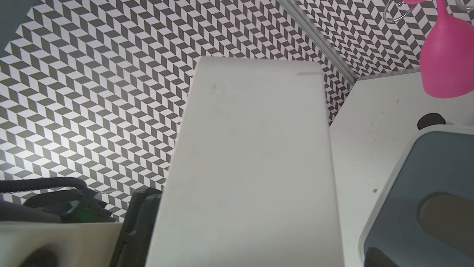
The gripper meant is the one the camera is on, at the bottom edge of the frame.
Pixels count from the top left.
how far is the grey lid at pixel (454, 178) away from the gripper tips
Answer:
14.0 centimetres
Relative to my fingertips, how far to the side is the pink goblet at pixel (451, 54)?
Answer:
Right: 28.2 centimetres
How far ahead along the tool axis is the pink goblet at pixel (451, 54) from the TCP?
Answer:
26.2 centimetres
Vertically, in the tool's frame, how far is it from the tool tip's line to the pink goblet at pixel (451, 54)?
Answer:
Up: 7.0 centimetres
